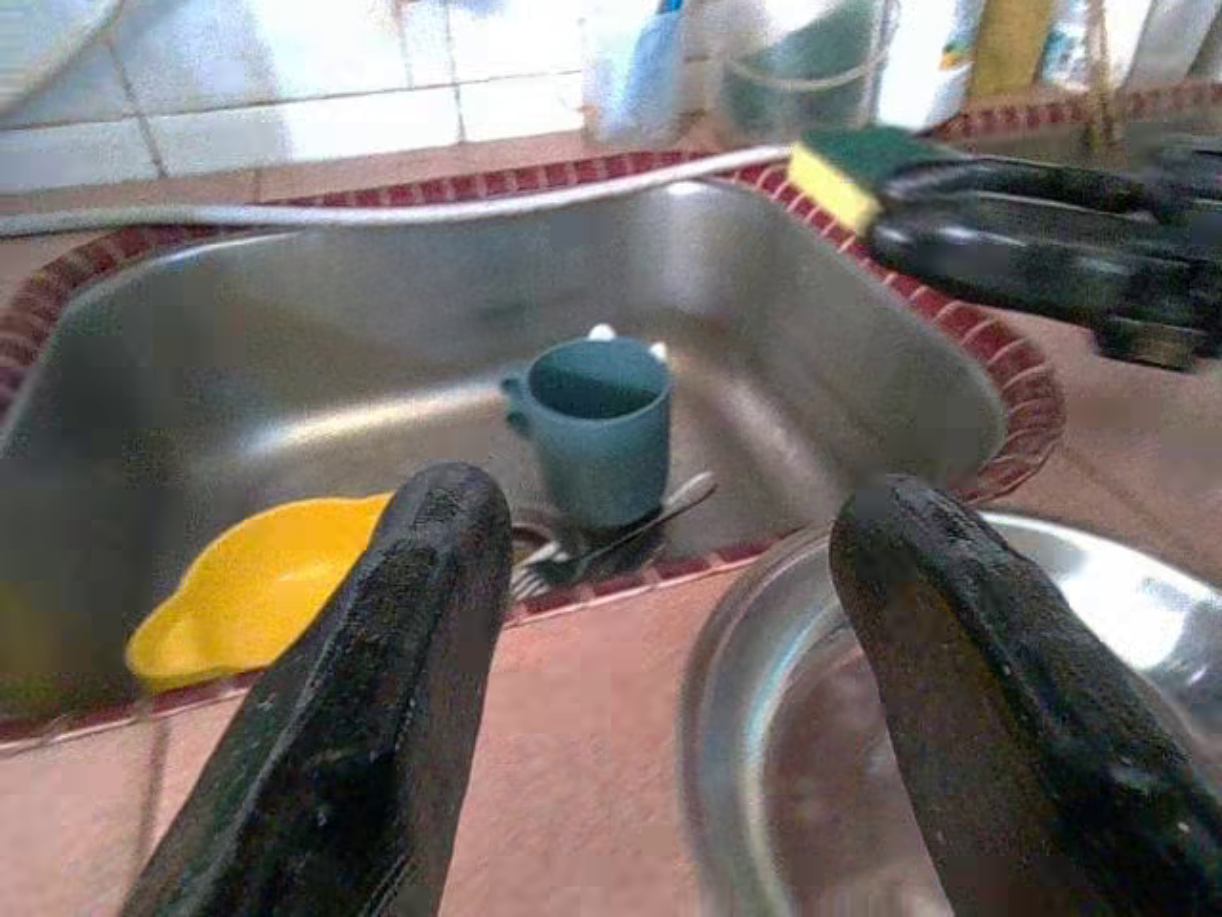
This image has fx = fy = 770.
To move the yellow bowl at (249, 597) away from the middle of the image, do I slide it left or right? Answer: left
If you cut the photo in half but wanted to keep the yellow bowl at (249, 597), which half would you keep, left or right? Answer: left
